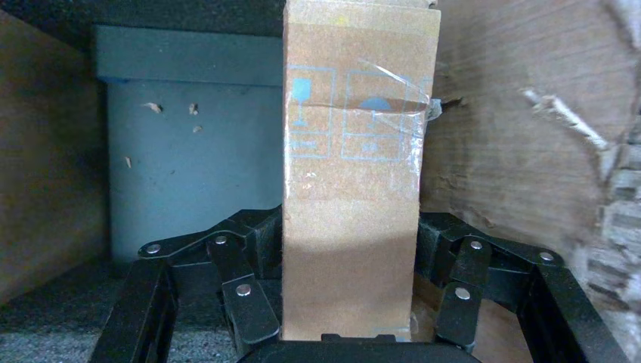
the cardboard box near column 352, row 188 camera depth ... 12.1 centimetres
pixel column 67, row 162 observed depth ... 27.8 centimetres
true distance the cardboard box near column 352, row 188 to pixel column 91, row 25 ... 26.2 centimetres
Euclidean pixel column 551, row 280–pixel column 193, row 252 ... 10.7 centimetres
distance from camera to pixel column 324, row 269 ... 12.4 centimetres
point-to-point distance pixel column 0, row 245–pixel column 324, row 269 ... 25.4 centimetres
